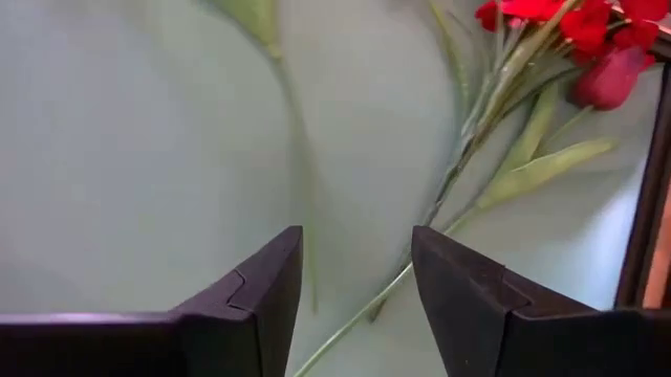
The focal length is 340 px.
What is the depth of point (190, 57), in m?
0.24
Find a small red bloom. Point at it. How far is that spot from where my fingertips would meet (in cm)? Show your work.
Where the fingertips would meet: pixel (366, 243), depth ~ 10.9 cm
Small red bloom: pixel (604, 87), depth ~ 23.7 cm
Forward = object depth - fingertip depth = 23.7 - 10.9 = 12.8 cm
Right of the fingertips ~ 18.1 cm
Down from the fingertips ~ -8.8 cm
Straight-line distance = sqrt(forward**2 + right**2 + down**2) = sqrt(12.8**2 + 18.1**2 + (-8.8)**2) = 23.9 cm
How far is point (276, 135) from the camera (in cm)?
23.9
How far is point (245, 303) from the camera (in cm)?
6.0
